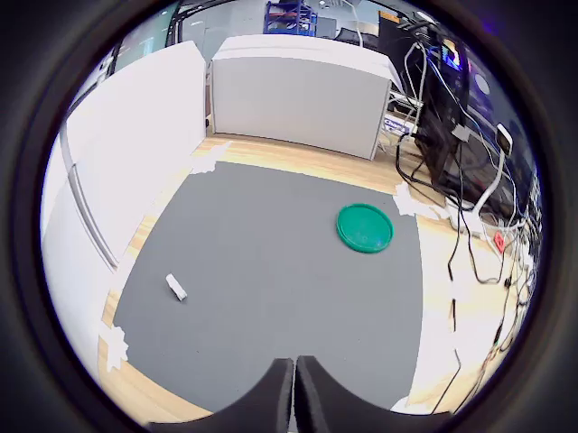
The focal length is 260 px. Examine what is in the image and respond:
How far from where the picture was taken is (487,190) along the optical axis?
340 mm

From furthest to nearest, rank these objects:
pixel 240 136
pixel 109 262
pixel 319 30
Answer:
pixel 319 30 → pixel 240 136 → pixel 109 262

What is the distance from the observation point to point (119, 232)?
275 mm

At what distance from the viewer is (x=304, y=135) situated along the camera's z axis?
47.3 centimetres

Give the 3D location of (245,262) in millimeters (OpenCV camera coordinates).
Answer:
(-56, 46, 307)

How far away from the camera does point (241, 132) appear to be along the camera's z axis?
496 mm

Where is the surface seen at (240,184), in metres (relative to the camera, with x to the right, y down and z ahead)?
(-0.080, -0.062, 0.398)

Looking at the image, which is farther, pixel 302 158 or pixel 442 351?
pixel 302 158

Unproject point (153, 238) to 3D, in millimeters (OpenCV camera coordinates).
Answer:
(-200, 22, 316)

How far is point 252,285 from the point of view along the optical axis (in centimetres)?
28.6

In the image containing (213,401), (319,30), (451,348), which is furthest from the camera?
(319,30)

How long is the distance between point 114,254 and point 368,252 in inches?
14.19

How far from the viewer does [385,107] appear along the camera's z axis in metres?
0.38

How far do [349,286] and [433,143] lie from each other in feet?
1.23

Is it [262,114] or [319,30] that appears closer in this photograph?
[262,114]

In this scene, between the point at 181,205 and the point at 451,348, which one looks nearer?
the point at 451,348

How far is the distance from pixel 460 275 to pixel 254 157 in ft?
1.38

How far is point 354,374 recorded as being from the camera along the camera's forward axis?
21.7cm

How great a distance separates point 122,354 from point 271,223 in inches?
12.07

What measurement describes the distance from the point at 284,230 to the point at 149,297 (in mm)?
207

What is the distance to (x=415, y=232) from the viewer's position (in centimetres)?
35.7

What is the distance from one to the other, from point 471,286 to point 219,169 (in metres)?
0.49

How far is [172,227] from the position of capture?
0.33 metres
